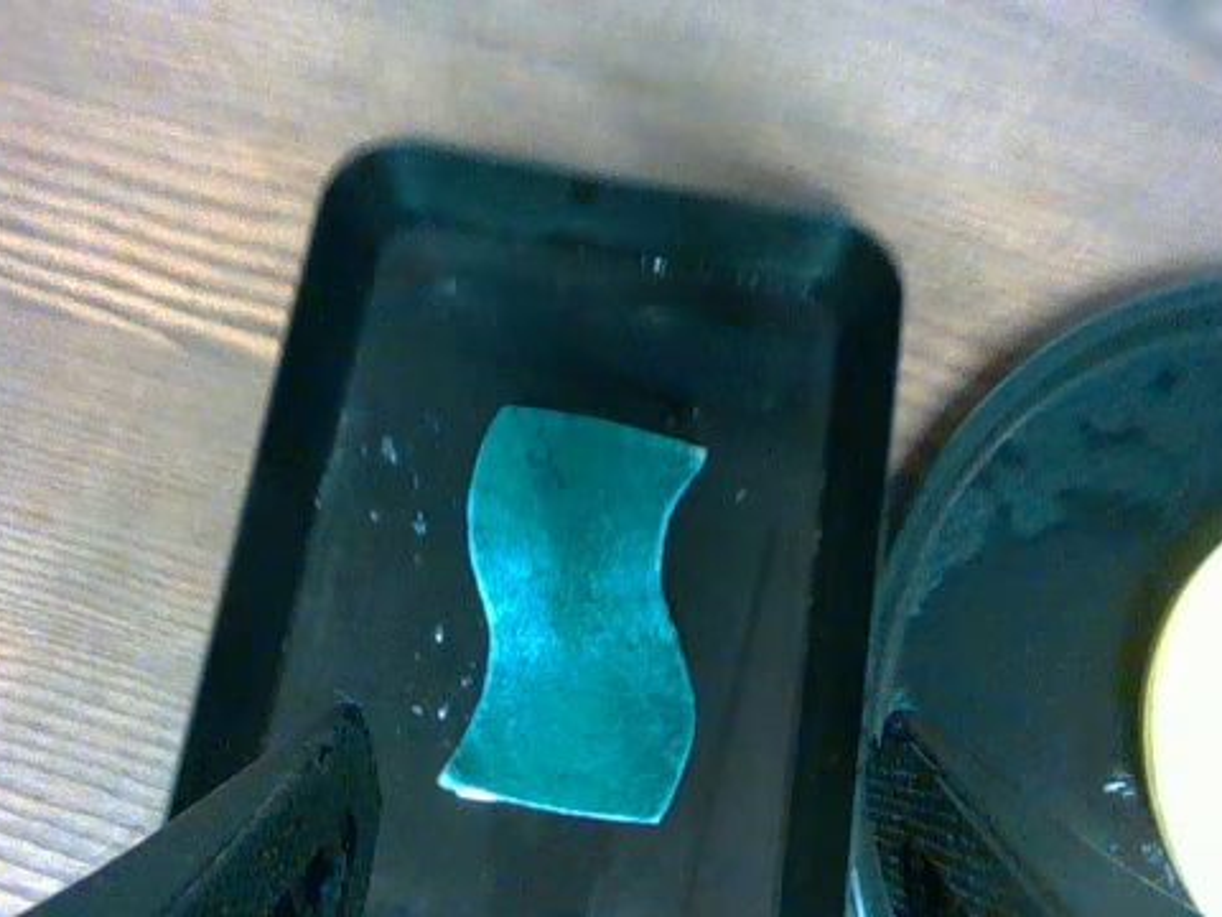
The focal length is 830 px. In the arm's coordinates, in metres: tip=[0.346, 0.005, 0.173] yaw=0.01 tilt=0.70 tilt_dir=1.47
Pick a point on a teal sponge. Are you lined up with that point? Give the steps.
Teal sponge: at (576, 612)
Where the gripper would land, going straight down: (575, 695)
Error right in the picture ≈ 0.000 m
Error up in the picture ≈ 0.023 m
Picture right, in the arm's axes = (cos(yaw), sin(yaw)) = (cos(0.01), sin(0.01)) = (1.000, 0.010)
Picture up, in the arm's axes = (-sin(yaw), cos(yaw)) = (-0.010, 1.000)
Move = error right × picture right + error up × picture up = 0.000 × (1.000, 0.010) + 0.023 × (-0.010, 1.000) = (0.000, 0.023) m
New position = tip + move = (0.346, 0.005) + (0.000, 0.023) = (0.346, 0.028) m
Length of the move = √(0.000² + 0.023²) = 0.023 m
Lined up (within 0.02 m)? 0.023 ≥ 0.02, so no
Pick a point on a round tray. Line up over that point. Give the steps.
Round tray: at (1027, 510)
Where the gripper would land, going straight down: (575, 695)
Error right in the picture ≈ 0.158 m
Error up in the picture ≈ 0.061 m
Picture right, in the arm's axes = (cos(yaw), sin(yaw)) = (cos(0.01), sin(0.01)) = (1.000, 0.010)
Picture up, in the arm's axes = (-sin(yaw), cos(yaw)) = (-0.010, 1.000)
Move = error right × picture right + error up × picture up = 0.158 × (1.000, 0.010) + 0.061 × (-0.010, 1.000) = (0.157, 0.063) m
New position = tip + move = (0.346, 0.005) + (0.157, 0.063) = (0.503, 0.068) m
Length of the move = √(0.157² + 0.063²) = 0.169 m
Already lined up (within 0.02 m)? 0.169 ≥ 0.02, so no
